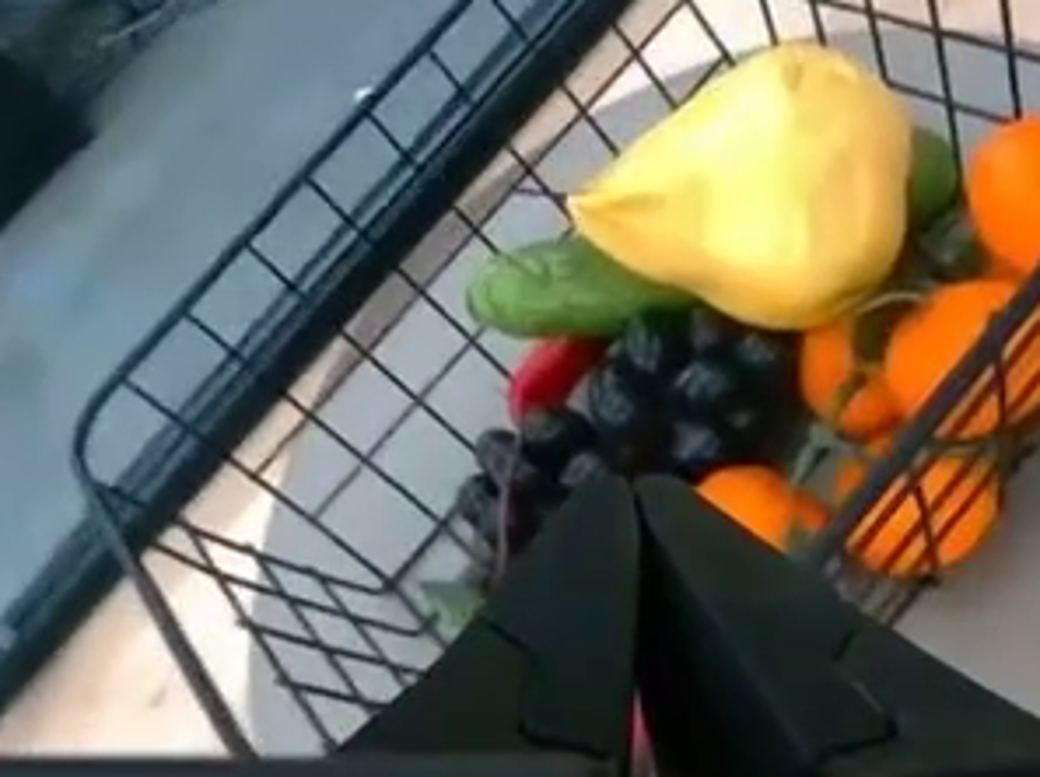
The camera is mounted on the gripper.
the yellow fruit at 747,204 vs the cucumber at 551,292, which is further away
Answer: cucumber
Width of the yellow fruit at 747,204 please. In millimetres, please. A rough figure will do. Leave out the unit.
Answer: 77
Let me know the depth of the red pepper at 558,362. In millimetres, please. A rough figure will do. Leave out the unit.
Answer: 403
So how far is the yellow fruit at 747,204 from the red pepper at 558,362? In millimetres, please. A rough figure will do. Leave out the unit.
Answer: 117
